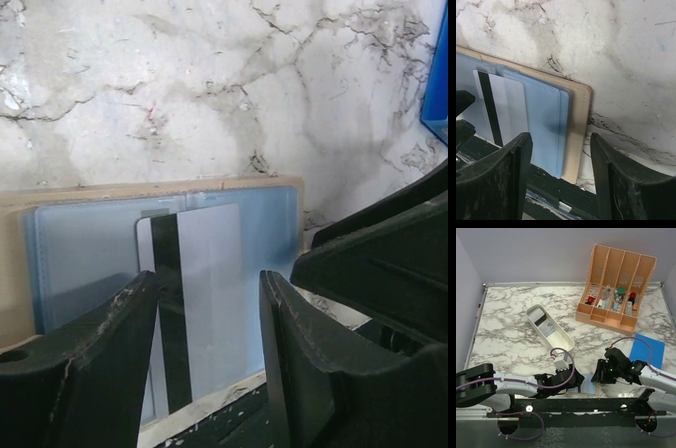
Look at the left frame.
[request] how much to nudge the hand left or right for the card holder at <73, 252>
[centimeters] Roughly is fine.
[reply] 5 cm to the left.
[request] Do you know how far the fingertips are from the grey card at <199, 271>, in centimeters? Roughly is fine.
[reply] About 3 cm.
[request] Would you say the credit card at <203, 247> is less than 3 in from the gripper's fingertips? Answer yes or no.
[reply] Yes.
